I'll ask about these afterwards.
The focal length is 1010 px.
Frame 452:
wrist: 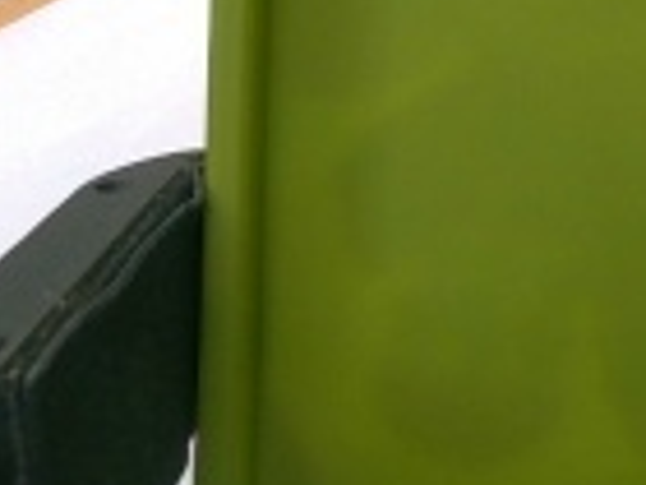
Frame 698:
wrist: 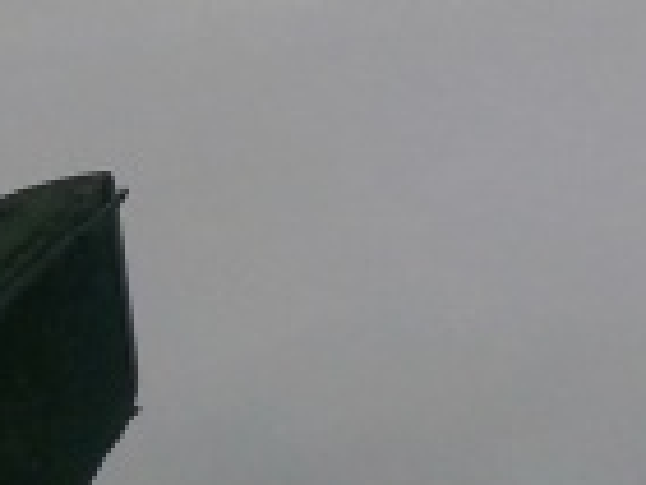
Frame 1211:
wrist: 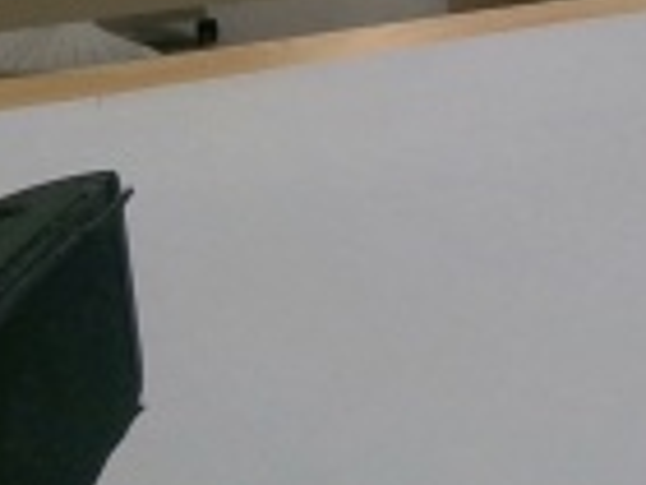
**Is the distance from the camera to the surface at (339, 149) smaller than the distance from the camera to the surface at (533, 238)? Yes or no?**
No

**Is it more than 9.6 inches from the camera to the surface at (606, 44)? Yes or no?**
Yes

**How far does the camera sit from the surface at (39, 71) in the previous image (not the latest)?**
Depth: 12 inches.

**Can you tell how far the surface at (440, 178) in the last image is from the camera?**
15 inches, roughly.

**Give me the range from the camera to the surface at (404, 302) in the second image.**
About 9 inches.

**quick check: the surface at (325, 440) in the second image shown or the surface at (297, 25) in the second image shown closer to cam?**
Looks like the surface at (325, 440) in the second image shown.

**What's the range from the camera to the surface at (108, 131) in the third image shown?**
Estimated at 17 inches.

